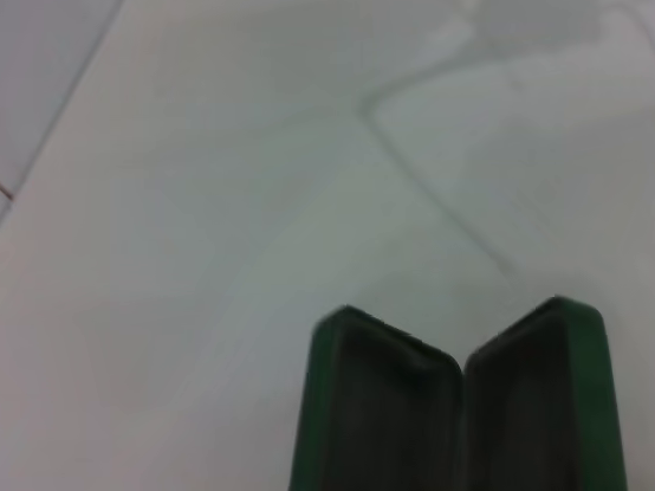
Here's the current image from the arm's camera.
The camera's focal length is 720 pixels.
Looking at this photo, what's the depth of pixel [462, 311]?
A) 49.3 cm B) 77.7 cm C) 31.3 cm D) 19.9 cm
C

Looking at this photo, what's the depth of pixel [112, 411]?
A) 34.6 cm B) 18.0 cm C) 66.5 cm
A

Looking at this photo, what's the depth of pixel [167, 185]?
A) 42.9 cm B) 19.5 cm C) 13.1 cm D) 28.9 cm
A

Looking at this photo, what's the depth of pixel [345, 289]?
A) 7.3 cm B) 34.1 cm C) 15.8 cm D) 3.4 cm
B

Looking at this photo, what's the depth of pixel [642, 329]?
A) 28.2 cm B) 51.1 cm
A

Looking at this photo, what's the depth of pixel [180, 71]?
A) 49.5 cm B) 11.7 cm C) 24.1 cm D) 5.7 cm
A

